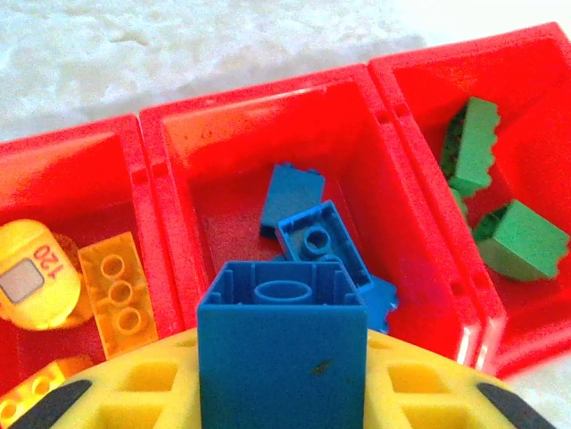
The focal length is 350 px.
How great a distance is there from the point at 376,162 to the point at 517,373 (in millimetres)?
135

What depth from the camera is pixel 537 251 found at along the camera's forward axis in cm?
20.6

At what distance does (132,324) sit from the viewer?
0.634 ft

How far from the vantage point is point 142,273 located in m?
0.198

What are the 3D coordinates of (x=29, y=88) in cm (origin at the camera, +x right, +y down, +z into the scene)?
(-18.5, -9.6, 25.8)

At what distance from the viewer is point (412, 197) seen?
164mm

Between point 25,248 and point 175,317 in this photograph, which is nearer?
point 175,317

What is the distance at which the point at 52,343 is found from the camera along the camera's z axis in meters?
0.206

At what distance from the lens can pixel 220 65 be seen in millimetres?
273

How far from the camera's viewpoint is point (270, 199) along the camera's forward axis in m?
0.206

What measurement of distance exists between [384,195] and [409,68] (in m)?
0.070

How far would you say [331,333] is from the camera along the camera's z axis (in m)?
0.064

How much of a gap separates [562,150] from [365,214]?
12.3 cm

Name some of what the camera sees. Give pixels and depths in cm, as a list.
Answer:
- blue brick (281,352): 6.4 cm

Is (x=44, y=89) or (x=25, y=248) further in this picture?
(x=44, y=89)

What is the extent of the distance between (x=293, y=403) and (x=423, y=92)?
0.205m

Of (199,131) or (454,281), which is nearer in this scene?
(454,281)

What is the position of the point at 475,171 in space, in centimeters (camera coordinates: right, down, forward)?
(12.3, -2.9, 22.0)
